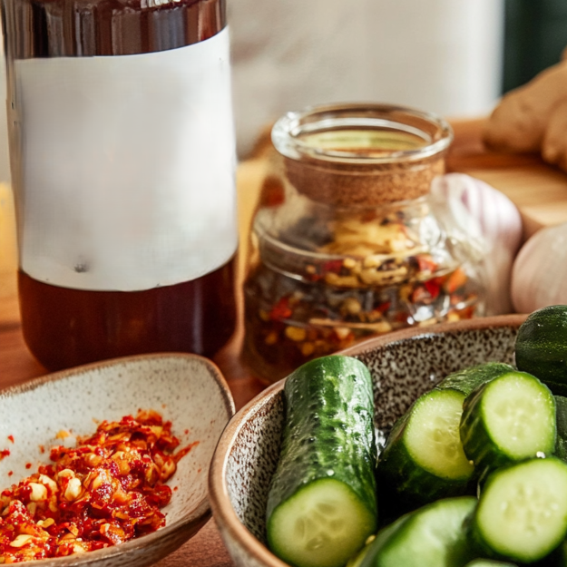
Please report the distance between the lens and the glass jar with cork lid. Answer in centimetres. The camera is separated from the glass jar with cork lid by 63.6 cm.
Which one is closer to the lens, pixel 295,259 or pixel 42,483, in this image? The nearer to the camera, of pixel 295,259 and pixel 42,483, is pixel 42,483.
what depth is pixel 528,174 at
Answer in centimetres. The camera depth at pixel 528,174 is 78.9 cm.
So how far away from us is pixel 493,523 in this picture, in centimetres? Measured from the camera, pixel 493,523 is 46.8 cm away.
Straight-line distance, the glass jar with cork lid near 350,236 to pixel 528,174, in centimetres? Going straight from the glass jar with cork lid near 350,236 to pixel 528,174 covers 17.1 cm.
